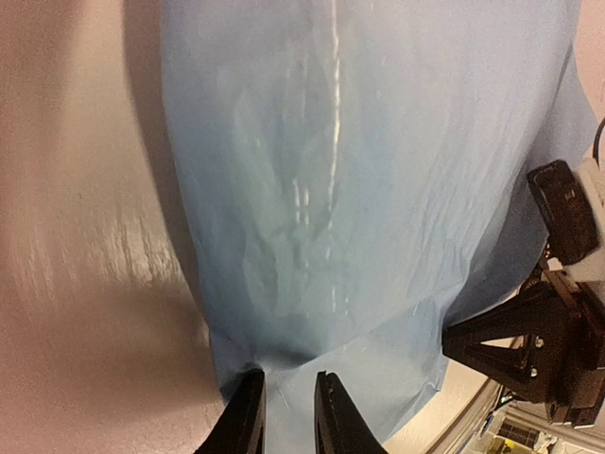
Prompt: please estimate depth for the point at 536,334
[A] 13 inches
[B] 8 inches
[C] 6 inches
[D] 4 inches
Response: C

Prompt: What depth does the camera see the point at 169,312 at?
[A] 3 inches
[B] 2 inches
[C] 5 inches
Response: A

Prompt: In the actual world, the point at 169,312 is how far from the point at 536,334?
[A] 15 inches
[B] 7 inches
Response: B

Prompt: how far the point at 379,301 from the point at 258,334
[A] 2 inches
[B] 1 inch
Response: A

